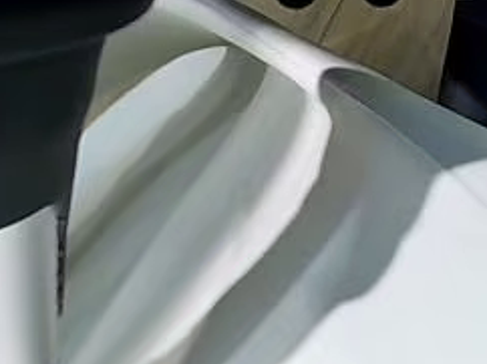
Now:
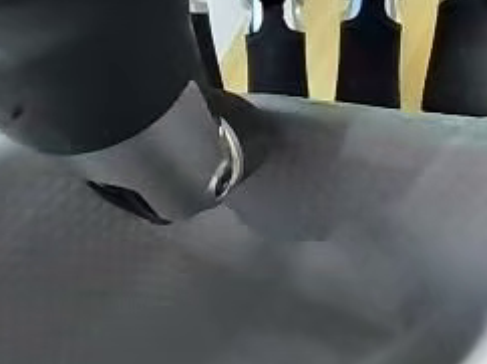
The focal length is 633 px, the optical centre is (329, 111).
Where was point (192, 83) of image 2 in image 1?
on the gripper
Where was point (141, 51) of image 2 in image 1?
on the gripper
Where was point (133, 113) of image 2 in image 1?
on the gripper
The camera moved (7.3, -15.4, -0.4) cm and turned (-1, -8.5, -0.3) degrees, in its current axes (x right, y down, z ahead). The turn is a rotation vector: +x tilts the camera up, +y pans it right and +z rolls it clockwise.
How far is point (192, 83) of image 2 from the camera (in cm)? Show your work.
In image 1: it moves with the camera, so can't triangulate
Depth ≈ 9.2 cm
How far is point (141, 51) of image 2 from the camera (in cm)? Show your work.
In image 1: it moves with the camera, so can't triangulate
Depth ≈ 7.5 cm
